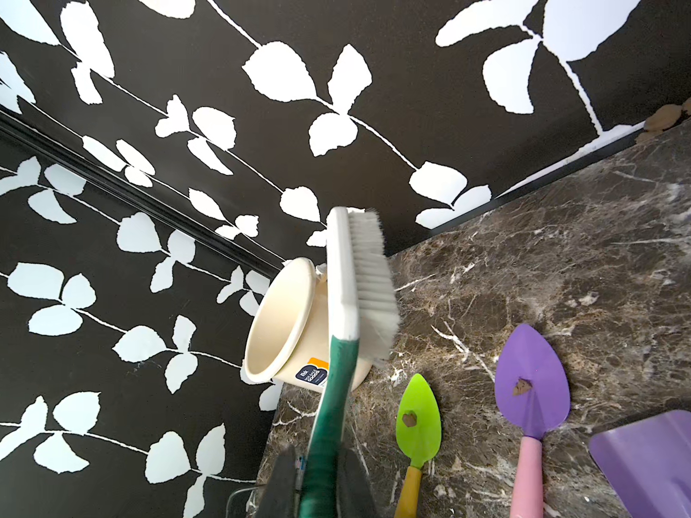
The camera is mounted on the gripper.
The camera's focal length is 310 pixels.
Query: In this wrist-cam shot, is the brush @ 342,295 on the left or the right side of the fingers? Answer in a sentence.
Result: With respect to the fingers, the brush @ 342,295 is located on the right.
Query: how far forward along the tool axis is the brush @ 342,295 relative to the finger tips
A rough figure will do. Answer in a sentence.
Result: The remaining forward travel before the fingers are even with the brush @ 342,295 is 5 cm.
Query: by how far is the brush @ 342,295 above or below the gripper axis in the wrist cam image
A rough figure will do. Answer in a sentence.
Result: The gripper's vertical error to the brush @ 342,295, expressed in its own frame, is 3 cm up.
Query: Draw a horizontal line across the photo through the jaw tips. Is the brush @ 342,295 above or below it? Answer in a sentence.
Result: The brush @ 342,295 appears above the jaw tips in the photo.
